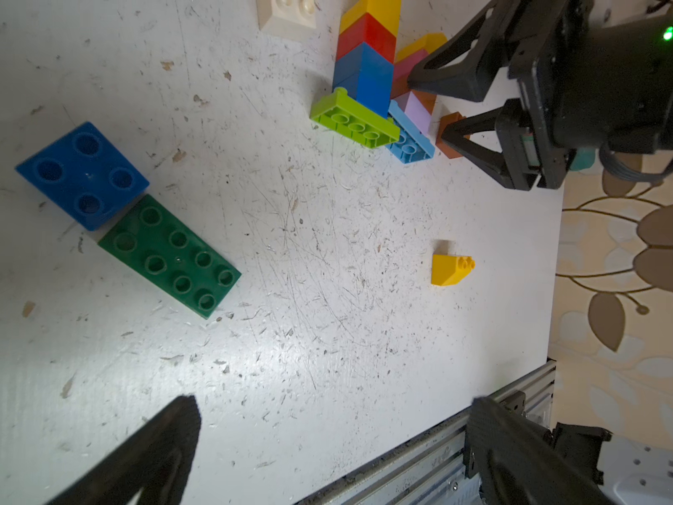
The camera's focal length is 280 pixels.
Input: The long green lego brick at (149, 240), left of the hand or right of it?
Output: Left
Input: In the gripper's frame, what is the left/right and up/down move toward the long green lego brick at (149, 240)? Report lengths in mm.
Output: Left 94 mm; up 29 mm
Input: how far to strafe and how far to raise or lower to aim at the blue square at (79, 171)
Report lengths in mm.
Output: Left 107 mm; up 64 mm
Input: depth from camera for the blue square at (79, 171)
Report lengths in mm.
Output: ~118 mm
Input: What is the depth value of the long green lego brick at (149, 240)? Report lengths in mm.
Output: ~142 mm
